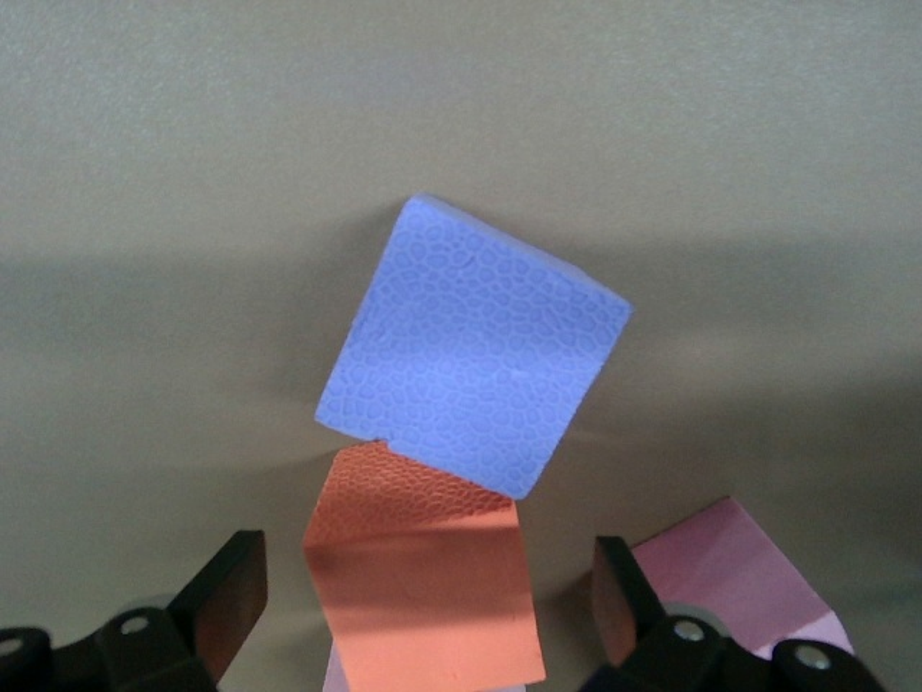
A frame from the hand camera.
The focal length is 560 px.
Input: Getting the blue block located at [481, 339] to the pink block located at [715, 562] means moving it which way on screen, right or left?
Output: right
Input: If the orange block located at [414, 551] marks the destination, how far should the pink block located at [715, 562] travel left/right, up/down and forward/back as the camera sees it? Answer in cm. Count right and down and forward as positive.
Output: [-10.3, -2.1, -4.7]
Input: To get the pink block located at [715, 562] to the blue block located at [481, 339], which way does it have to go in the frame: down or up?
Output: up
Input: Using the pink block located at [715, 562] as the baseline, is the blue block located at [481, 339] closer to the camera or farther from it?
Output: closer
